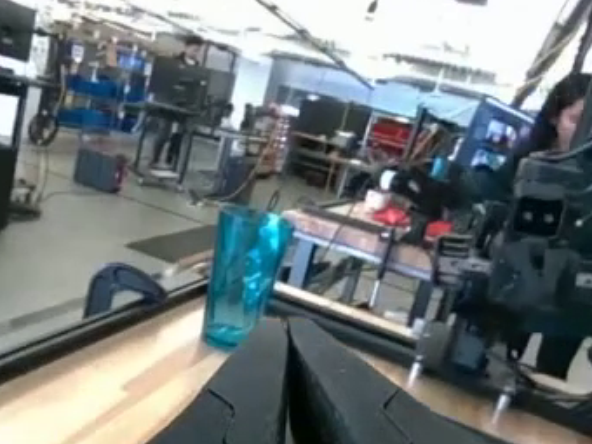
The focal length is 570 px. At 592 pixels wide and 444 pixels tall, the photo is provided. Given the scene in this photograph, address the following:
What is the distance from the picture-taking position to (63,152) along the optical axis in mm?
5628

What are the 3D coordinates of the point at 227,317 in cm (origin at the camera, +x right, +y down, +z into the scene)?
(-8.0, 11.1, 64.3)

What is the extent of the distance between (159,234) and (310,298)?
3.579m

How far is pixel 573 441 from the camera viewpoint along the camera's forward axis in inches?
26.21

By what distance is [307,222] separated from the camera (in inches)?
71.01

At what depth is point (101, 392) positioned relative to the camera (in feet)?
1.594

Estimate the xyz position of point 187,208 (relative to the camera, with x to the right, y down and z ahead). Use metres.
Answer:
(-1.046, -0.131, 5.314)

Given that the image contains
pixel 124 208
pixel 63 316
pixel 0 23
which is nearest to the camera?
pixel 63 316

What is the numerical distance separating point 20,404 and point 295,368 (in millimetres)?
430

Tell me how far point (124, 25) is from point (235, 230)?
522.5 cm

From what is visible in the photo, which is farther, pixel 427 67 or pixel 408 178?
pixel 427 67

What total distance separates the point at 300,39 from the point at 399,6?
89.2 centimetres

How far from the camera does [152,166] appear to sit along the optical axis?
5.524 meters

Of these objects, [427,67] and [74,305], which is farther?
[427,67]

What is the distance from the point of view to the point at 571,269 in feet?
1.800

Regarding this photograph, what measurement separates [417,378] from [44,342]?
1.480 ft

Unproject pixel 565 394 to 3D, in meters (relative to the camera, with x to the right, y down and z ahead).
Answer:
(0.336, 0.218, 0.734)

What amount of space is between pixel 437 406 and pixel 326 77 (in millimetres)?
4830

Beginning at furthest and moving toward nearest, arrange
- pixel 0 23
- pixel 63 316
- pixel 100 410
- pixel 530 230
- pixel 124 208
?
pixel 124 208 > pixel 0 23 > pixel 63 316 > pixel 530 230 > pixel 100 410

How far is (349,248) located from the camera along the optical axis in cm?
175.3

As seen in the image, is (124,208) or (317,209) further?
(124,208)

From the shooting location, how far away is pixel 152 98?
17.665ft

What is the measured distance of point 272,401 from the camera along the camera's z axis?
2.73 inches
